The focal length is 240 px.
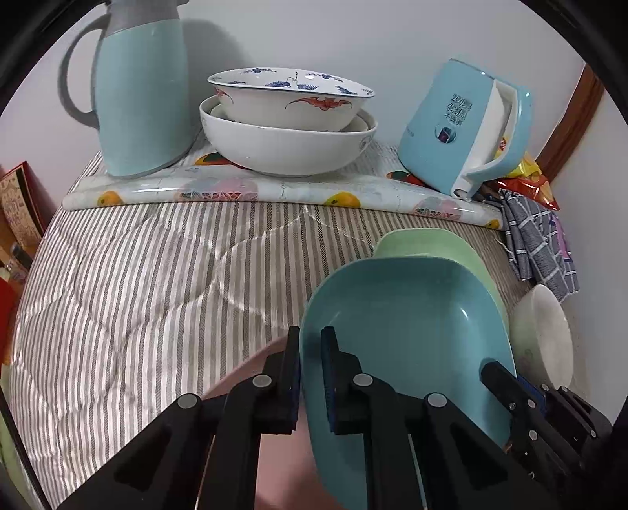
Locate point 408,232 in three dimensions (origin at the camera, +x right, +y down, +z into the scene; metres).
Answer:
(0.088, -0.037, 0.204)

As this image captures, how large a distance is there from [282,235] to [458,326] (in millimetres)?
160

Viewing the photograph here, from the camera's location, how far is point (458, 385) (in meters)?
0.13

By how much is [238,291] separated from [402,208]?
0.19 m

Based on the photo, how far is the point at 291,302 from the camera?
0.591 feet

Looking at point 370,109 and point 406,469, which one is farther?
point 370,109

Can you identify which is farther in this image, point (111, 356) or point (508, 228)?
point (508, 228)

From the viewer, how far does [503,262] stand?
267 mm

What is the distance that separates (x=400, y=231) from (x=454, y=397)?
14.2cm

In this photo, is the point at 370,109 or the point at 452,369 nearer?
the point at 452,369

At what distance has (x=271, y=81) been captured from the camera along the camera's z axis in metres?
0.25

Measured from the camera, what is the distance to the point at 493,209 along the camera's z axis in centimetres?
27.8

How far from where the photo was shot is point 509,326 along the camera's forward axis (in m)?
0.18

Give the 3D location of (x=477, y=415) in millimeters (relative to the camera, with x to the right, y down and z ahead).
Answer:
(110, 94, 110)

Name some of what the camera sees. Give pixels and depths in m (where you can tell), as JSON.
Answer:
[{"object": "green plate", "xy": [432, 243], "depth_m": 0.218}, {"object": "blue kettle", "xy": [463, 126], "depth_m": 0.215}, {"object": "pink plate", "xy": [282, 465], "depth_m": 0.115}, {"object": "blue thermos jug", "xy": [141, 90]}, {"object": "blue square plate", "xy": [404, 326], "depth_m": 0.145}]

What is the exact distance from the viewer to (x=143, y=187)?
0.19m

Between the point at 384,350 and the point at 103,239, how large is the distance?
0.26 metres

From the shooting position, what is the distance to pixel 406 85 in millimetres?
280
